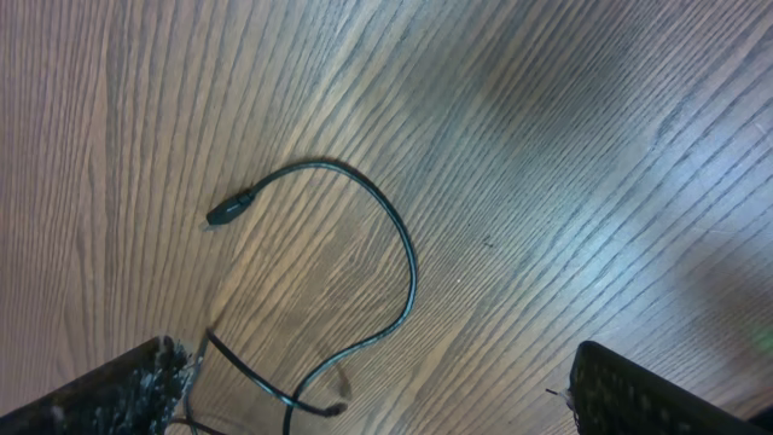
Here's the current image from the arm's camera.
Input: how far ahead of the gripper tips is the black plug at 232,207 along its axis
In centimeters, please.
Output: 18
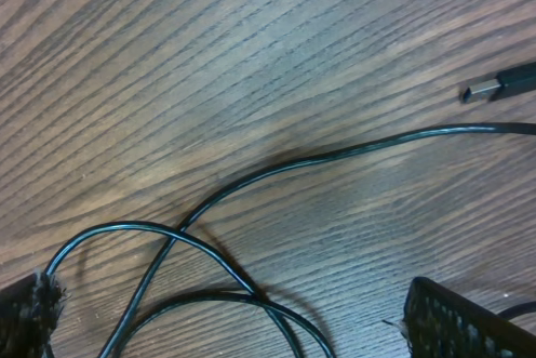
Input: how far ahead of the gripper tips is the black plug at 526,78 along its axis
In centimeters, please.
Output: 9
